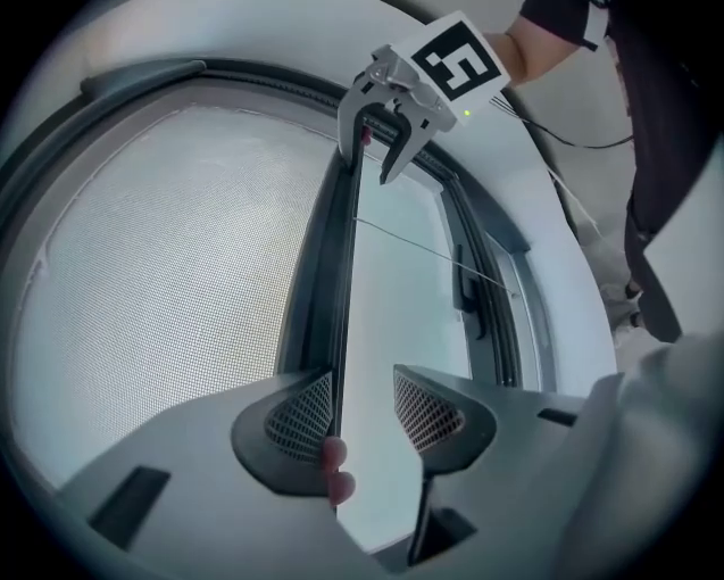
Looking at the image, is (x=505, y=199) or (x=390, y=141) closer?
(x=390, y=141)

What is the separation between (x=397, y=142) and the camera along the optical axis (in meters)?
0.17

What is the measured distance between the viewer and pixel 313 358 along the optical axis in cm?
11.3

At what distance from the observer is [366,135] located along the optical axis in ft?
0.55

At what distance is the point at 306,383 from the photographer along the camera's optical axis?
8.5cm

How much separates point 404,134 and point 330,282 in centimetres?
18.8

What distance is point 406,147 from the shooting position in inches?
6.25

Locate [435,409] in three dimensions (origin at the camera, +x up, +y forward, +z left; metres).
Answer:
(-0.061, 0.072, -0.037)

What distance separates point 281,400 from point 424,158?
22.25 inches

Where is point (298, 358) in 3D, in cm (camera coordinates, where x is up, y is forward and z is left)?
(-4.7, 10.8, 4.3)

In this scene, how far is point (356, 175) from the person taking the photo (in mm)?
170

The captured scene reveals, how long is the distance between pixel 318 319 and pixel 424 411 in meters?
0.09

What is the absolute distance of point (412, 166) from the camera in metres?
0.40

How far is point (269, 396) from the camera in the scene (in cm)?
6.4

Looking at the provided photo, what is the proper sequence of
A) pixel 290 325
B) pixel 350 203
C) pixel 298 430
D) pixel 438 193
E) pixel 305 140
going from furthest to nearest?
pixel 438 193, pixel 305 140, pixel 350 203, pixel 290 325, pixel 298 430

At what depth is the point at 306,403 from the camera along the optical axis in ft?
0.27

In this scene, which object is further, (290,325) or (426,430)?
(290,325)

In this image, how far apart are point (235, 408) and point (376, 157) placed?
0.52 meters

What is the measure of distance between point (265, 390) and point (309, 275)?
0.08 metres

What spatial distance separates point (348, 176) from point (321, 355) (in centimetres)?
17.9

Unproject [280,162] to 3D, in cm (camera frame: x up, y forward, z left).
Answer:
(22.2, 24.0, 14.2)

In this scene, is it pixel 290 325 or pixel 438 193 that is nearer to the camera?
pixel 290 325

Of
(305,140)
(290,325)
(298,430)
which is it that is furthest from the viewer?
(305,140)
